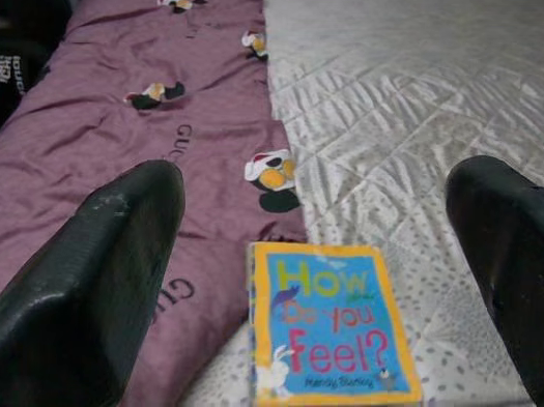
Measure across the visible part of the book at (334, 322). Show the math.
Physical size ≈ 15.6 cm
Edges: (251, 324), (400, 322)
Size in pixels = √((400 − 251)² + (324 − 322)²) = 149 px
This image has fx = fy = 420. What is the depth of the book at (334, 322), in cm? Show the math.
Distance from the camera = focal length × physical size / size in pixels = 420 × 15.6 / 149 = 44.0 cm
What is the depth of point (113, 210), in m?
0.07
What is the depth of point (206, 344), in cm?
38.2
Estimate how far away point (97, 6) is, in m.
1.02
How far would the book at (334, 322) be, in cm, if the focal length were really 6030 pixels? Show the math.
Distance from the camera = focal length × physical size / size in pixels = 6030 × 15.6 / 149 = 631.3 cm
